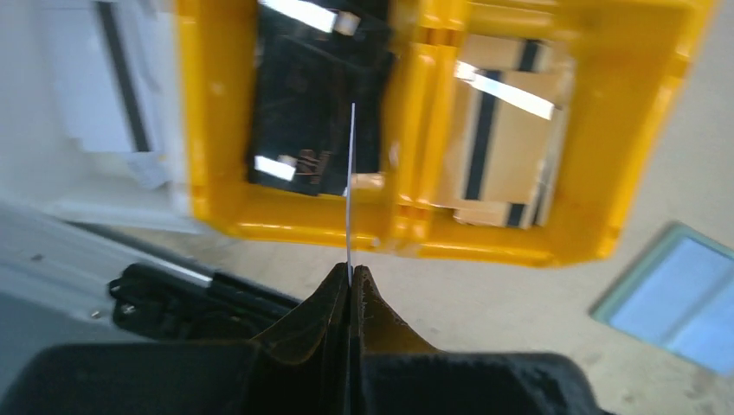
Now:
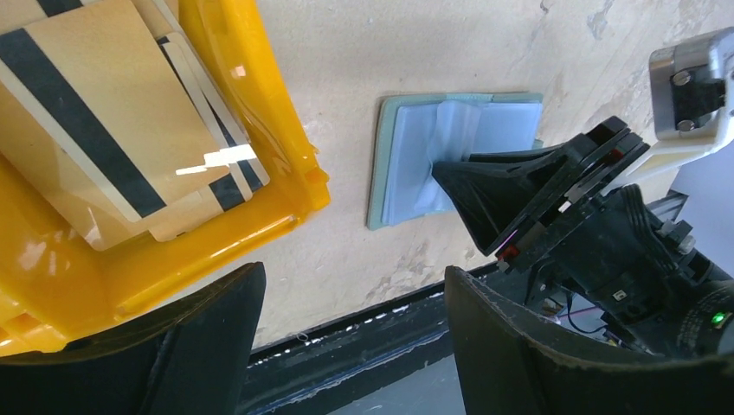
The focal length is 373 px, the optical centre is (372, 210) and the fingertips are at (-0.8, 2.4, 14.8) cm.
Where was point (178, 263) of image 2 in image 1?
[456, 240]
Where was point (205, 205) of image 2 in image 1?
[496, 215]
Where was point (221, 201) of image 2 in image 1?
[510, 219]
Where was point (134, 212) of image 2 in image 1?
[462, 192]
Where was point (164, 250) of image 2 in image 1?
[454, 227]
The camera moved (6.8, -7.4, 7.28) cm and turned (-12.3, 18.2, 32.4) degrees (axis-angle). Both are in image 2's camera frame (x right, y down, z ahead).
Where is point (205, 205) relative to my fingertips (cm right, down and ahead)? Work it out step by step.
In image 1: (496, 215)
Lens distortion: small
Corrected for the turn = (496, 215) rotated by (12.3, -18.2, -32.4) degrees = (342, 105)
Disparity in x = 342 - 205 = 137 px
Pixels from centre = 342 - 372 = -30 px
Depth = (focal length * move right - pixels from centre * move ahead) / disparity = (373 * 6.8 - (-30) * 7.28) / 137 = (2536.4 - (-218.4)) / 137 = 2754.8 / 137 = 20.1 cm
Right of the camera = (x - centre x) * depth / focal length = (205 - 372) * 20.1 / 373 = -9.0 cm
Down from the camera = (y - centre y) * depth / focal length = (205 - 210) * 20.1 / 373 = -0.3 cm
From the fingertips = (right, down, depth) - fingertips = (-9.0, -0.3, 20.1) - (-0.8, 2.4, 14.8) = (-8.2, -2.7, 5.3) cm
Between the fingers? no
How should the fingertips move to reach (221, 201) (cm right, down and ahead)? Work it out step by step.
In image 1: (510, 219)
Lens distortion: small
Corrected for the turn = (510, 219) rotated by (12.3, -18.2, -32.4) degrees = (356, 102)
Disparity in x = 356 - 221 = 135 px
Pixels from centre = 356 - 372 = -16 px
Depth = (focal length * move right - pixels from centre * move ahead) / disparity = (373 * 6.8 - (-16) * 7.28) / 135 = (2536.4 - (-116.48)) / 135 = 2652.88 / 135 = 19.7 cm
Right of the camera = (x - centre x) * depth / focal length = (221 - 372) * 19.7 / 373 = -8.0 cm
Down from the camera = (y - centre y) * depth / focal length = (201 - 210) * 19.7 / 373 = -0.5 cm
From the fingertips = (right, down, depth) - fingertips = (-8.0, -0.5, 19.7) - (-0.8, 2.4, 14.8) = (-7.2, -2.9, 4.9) cm
Between the fingers? no
